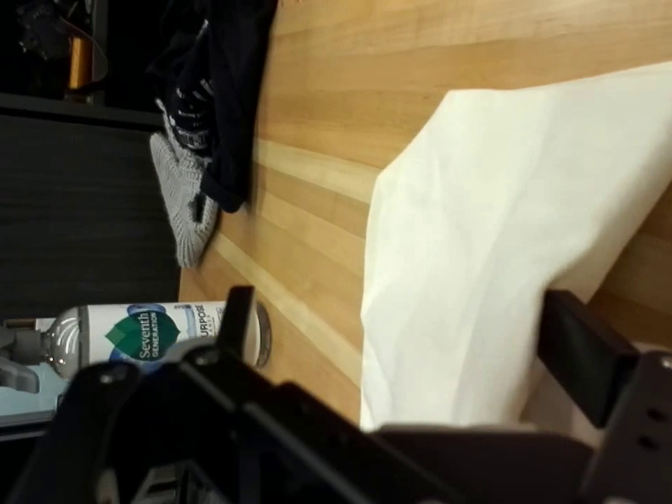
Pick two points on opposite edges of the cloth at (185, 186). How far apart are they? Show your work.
True size ≈ 16.3 cm
Edges: (173, 135), (202, 253)
Apparent size = √((202 − 173)² + (253 − 135)²) = 122 px
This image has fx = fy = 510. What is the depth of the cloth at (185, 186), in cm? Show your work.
Distance from the camera = focal length × true size / apparent size = 510 × 16.3 / 122 = 68.1 cm
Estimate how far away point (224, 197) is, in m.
0.543
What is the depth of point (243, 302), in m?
0.141
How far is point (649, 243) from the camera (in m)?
0.200
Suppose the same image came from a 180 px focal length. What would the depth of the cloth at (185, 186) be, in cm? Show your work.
Distance from the camera = focal length × true size / apparent size = 180 × 16.3 / 122 = 24.0 cm
